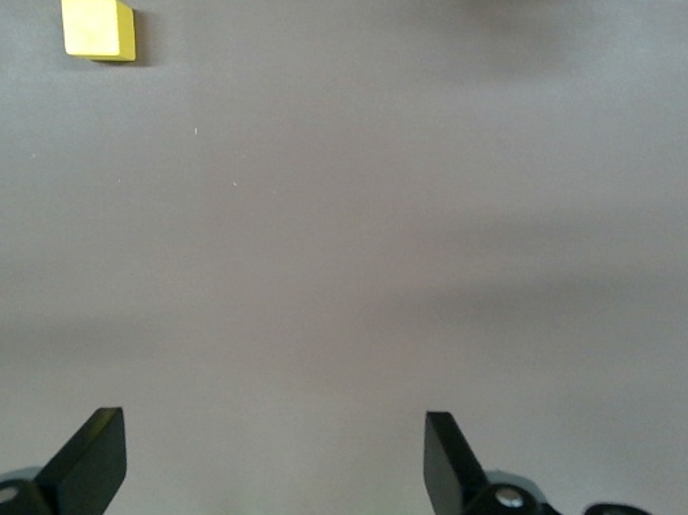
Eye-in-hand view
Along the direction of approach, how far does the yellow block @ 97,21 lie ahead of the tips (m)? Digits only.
0.322
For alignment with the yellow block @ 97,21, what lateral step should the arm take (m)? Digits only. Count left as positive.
+0.181
